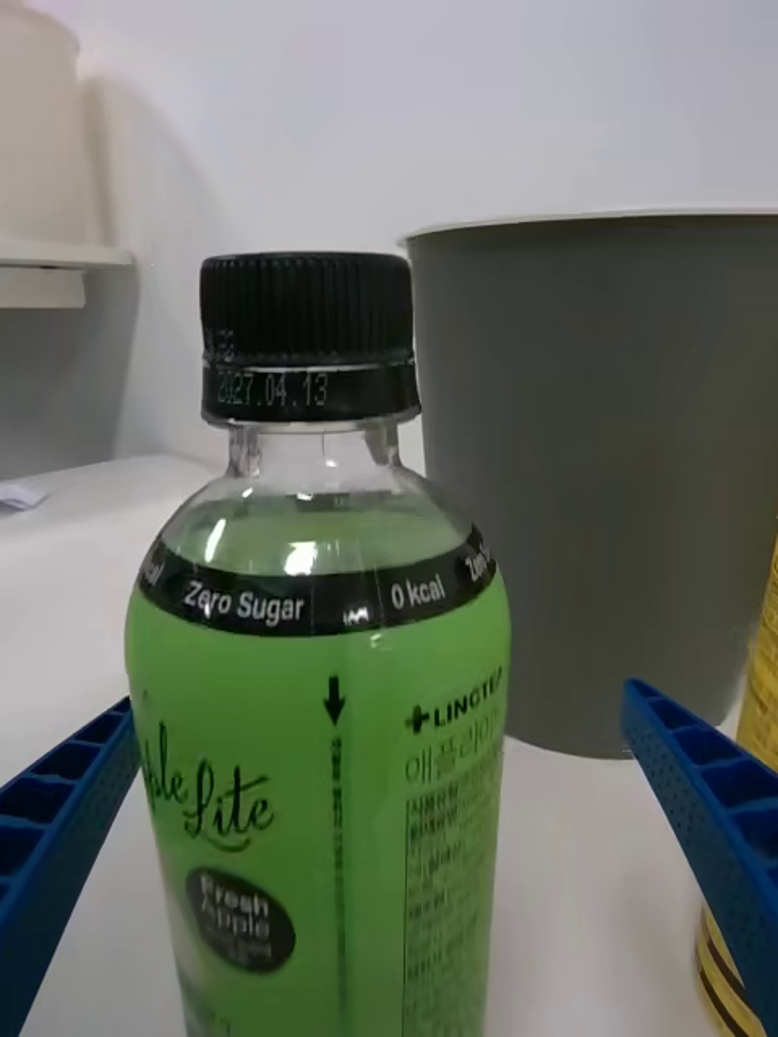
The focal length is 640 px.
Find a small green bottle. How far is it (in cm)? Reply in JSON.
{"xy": [316, 682], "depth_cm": 7.8}
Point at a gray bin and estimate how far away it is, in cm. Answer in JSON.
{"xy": [616, 430], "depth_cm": 23.2}
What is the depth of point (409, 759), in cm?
8.3
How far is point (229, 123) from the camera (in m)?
0.605
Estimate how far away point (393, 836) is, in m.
0.086
